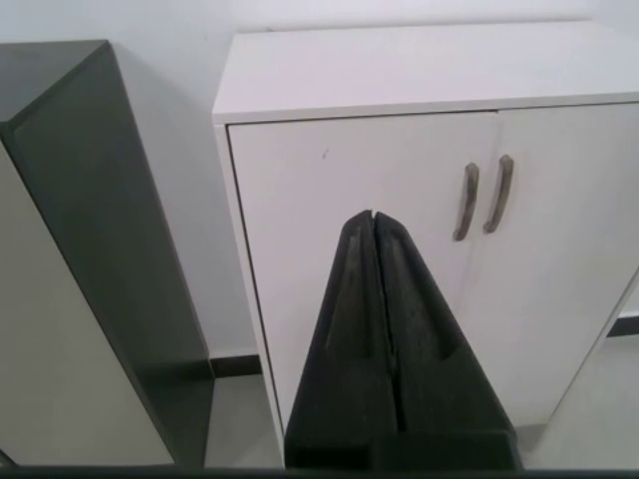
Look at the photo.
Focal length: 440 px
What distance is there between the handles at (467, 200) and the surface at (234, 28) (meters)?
about 0.359m
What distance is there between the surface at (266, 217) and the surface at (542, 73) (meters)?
about 0.289m
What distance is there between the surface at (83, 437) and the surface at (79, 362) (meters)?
about 0.192m
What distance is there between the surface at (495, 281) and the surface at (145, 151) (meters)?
about 0.503m
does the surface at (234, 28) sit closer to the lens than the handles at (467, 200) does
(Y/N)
N
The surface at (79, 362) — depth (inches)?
about 20.7in
